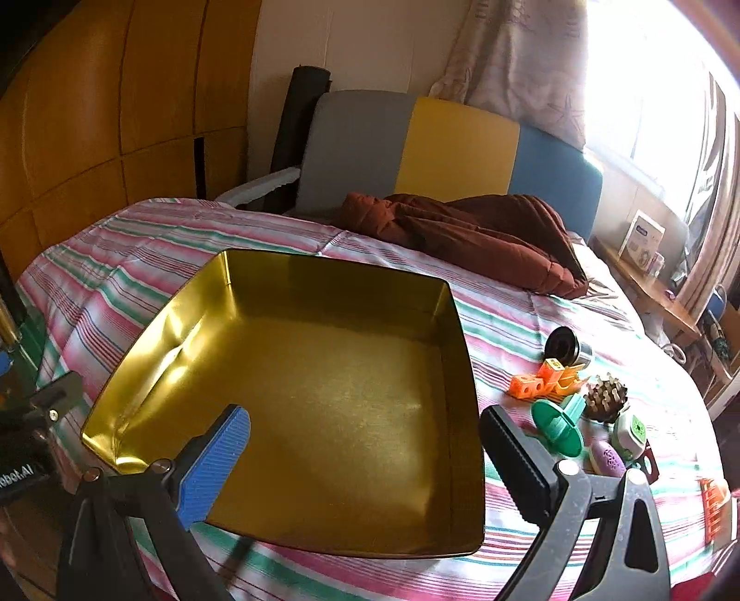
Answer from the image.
Which is at less depth: the point at column 360, row 358 or the point at column 209, row 529?
A: the point at column 209, row 529 B: the point at column 360, row 358
=> A
Which is at less depth: the point at column 394, row 395 or the point at column 229, row 192?
A: the point at column 394, row 395 B: the point at column 229, row 192
=> A
Distance from camera to the point at column 154, row 334: does it exceed 47cm?
A: No B: Yes
=> A
Find the depth of the point at column 305, row 390.
A: 46cm B: 164cm C: 87cm D: 24cm
=> D
If you measured straight from the point at column 360, row 358 to the point at column 209, row 529 with a ruler, what would you get?
A: 12cm B: 7cm C: 21cm D: 4cm
=> C
If you stretched a string from the point at column 229, row 192 straight to the point at column 394, row 395, how long would it be?
A: 157cm B: 76cm C: 324cm
=> B
